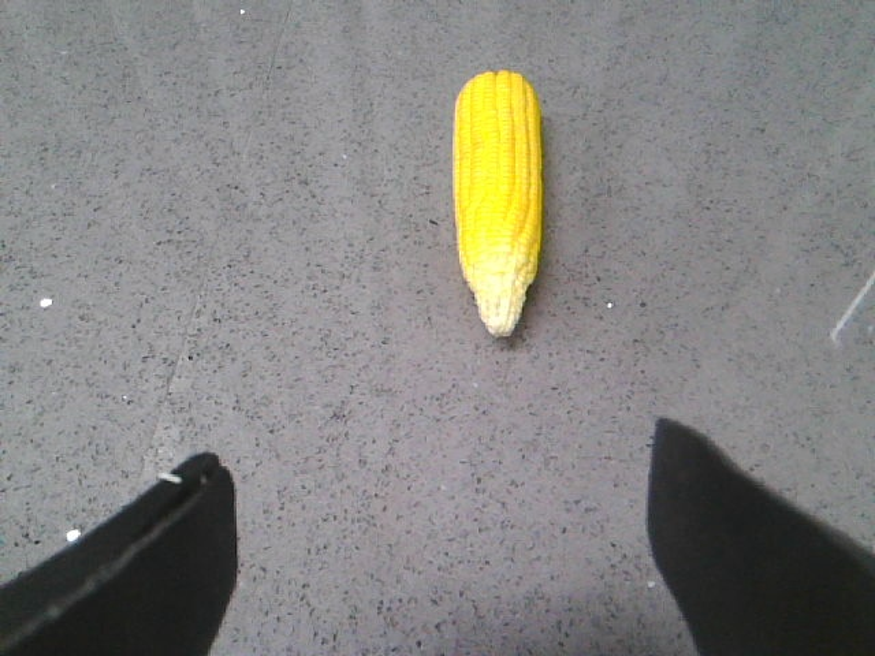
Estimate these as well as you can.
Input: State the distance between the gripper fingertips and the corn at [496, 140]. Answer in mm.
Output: 282
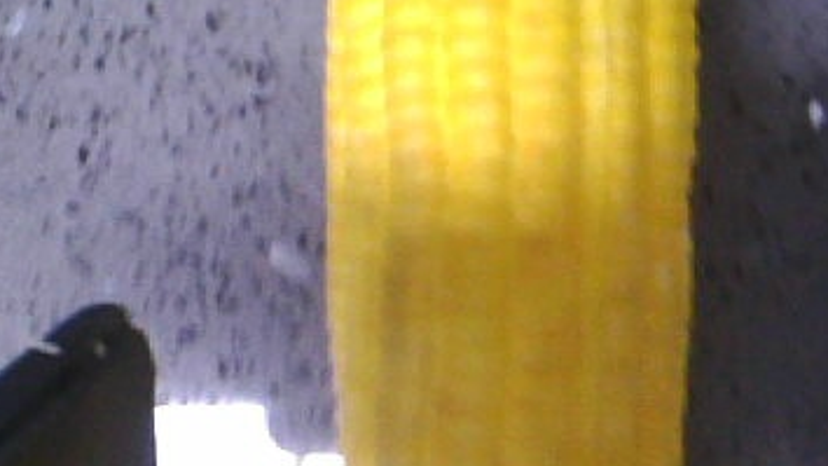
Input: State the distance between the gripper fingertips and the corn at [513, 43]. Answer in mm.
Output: 41
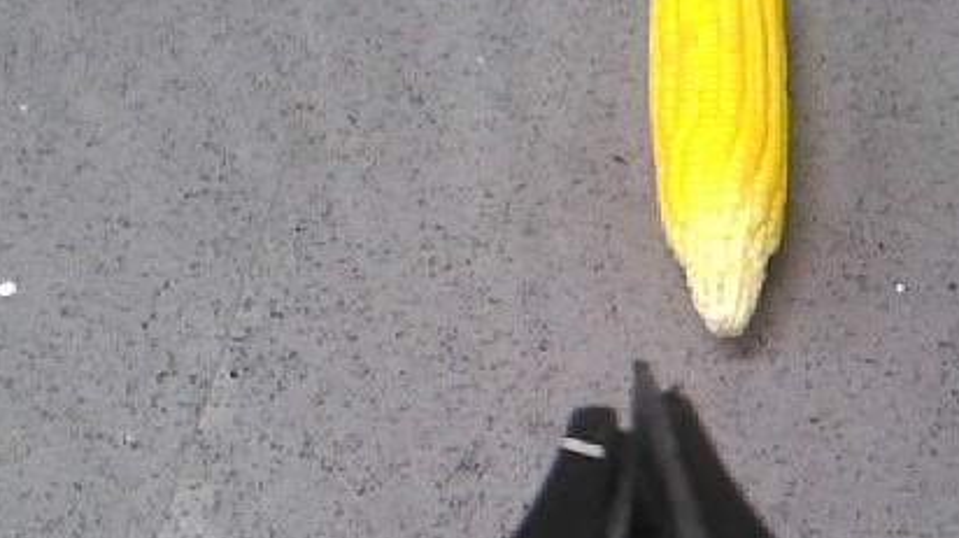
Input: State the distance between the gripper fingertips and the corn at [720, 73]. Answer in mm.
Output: 283
